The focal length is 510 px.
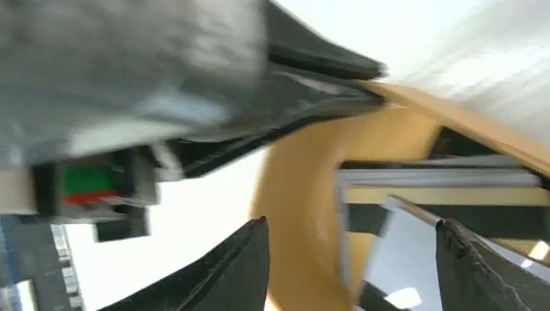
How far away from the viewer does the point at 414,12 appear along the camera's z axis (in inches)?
8.77

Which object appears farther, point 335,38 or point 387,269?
point 335,38

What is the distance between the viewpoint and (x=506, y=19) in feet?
0.65

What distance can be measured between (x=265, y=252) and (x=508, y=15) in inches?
5.57

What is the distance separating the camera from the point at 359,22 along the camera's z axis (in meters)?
0.24

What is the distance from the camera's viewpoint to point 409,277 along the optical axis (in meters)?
0.20

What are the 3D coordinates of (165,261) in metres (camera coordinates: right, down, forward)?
(-0.062, 0.062, 0.307)

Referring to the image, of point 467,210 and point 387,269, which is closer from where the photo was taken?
point 467,210

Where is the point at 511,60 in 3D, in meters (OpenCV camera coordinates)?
(0.097, -0.039, 0.196)

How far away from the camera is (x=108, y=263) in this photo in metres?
0.34

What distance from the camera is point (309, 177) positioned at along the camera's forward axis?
0.697ft

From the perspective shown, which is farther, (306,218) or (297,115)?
(306,218)

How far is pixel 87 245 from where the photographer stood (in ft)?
1.15

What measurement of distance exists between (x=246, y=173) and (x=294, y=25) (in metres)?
0.14

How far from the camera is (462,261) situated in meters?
0.11

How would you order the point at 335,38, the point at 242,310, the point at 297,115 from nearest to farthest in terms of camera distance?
the point at 242,310 → the point at 297,115 → the point at 335,38

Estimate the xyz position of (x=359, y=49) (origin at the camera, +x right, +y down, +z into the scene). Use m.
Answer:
(0.041, -0.050, 0.238)

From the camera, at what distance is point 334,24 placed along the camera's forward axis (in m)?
0.25

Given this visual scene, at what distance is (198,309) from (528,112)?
0.525ft

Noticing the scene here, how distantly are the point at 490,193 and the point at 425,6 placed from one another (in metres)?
0.09

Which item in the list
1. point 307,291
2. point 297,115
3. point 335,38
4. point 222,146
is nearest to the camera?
point 297,115

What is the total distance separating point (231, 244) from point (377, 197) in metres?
0.10

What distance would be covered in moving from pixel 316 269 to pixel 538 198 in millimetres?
97
